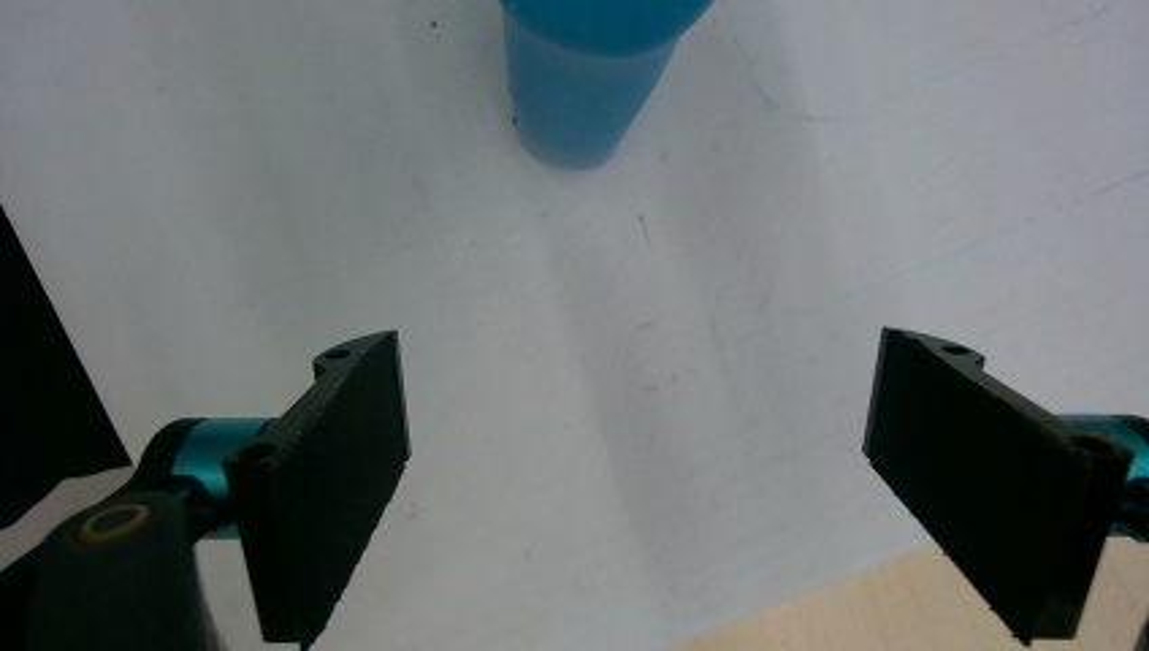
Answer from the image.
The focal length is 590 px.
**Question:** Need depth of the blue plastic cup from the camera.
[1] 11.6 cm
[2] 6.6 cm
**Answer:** 1

